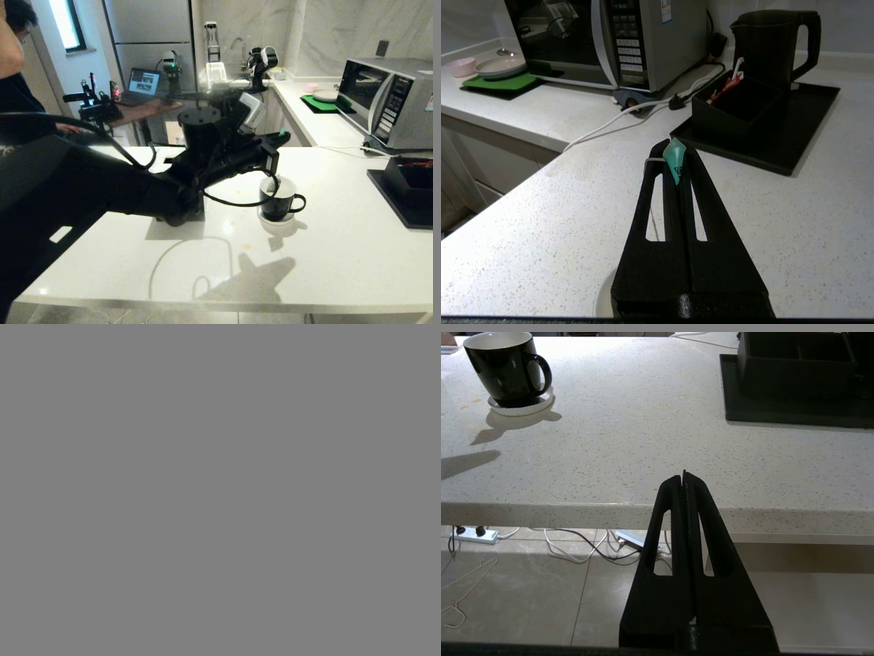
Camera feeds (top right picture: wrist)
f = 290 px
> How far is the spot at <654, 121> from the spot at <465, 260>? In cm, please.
I get 45.2 centimeters.
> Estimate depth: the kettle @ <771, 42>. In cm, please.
Somewhere near 59.7 centimeters.
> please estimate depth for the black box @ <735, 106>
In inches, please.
Somewhere near 23.8 inches.
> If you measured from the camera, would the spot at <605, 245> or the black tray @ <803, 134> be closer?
The nearer one is the spot at <605, 245>.
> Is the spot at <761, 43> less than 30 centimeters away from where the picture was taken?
no
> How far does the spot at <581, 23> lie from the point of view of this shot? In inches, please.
The depth is 28.7 inches.
